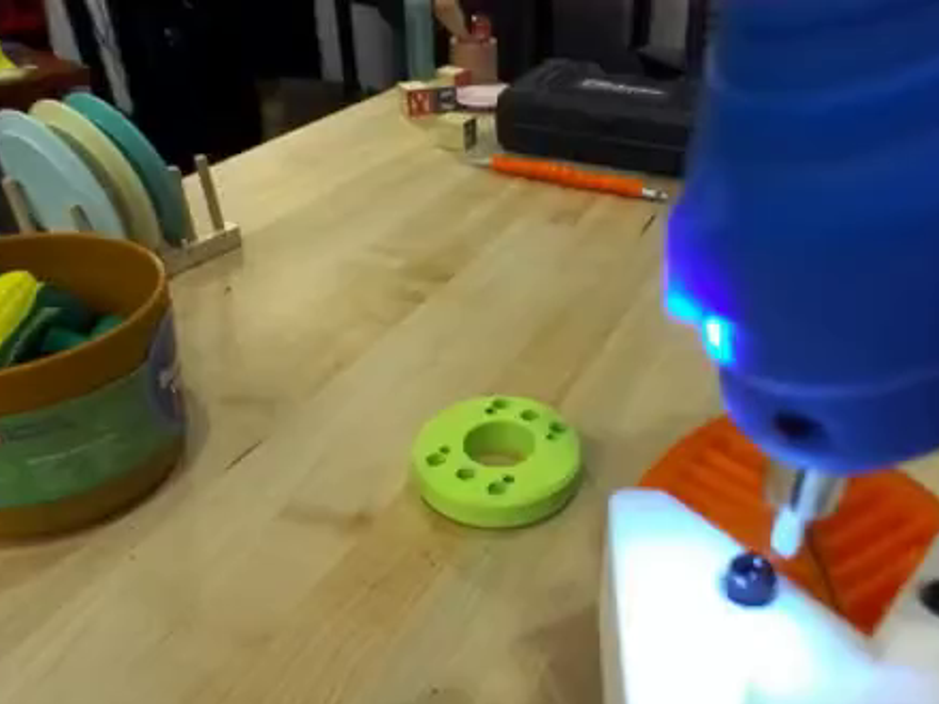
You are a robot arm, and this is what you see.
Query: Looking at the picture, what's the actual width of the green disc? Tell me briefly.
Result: I'd say 8.5 centimetres.
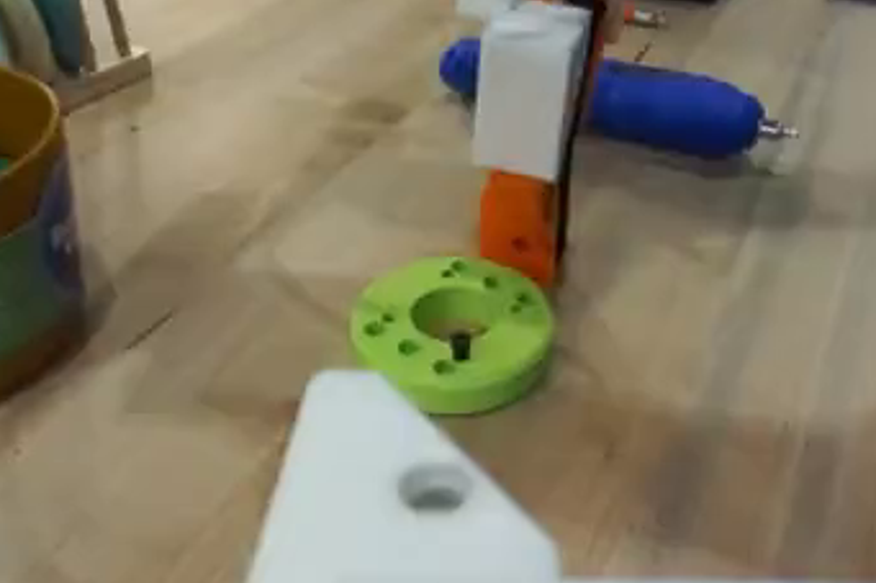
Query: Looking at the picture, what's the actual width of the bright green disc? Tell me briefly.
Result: I'd say 8.6 centimetres.
